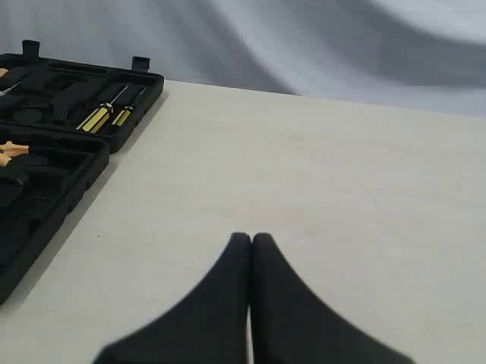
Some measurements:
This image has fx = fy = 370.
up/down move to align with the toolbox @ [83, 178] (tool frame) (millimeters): down by 70
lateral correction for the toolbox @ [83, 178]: left
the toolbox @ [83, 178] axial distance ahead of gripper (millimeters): 254
